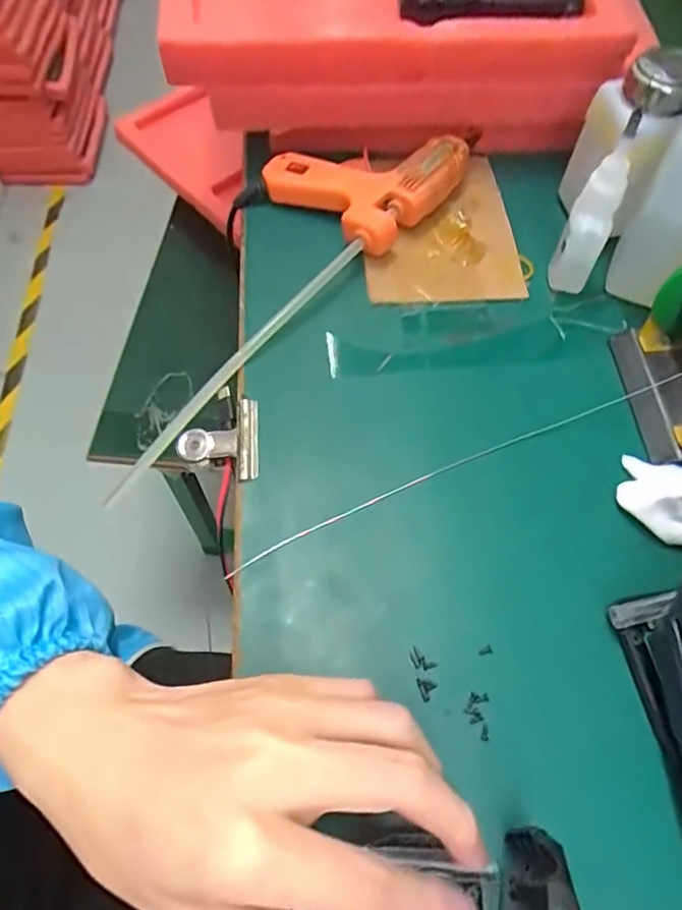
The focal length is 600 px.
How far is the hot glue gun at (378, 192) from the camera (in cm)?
41.9
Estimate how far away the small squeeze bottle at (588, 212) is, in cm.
34.5
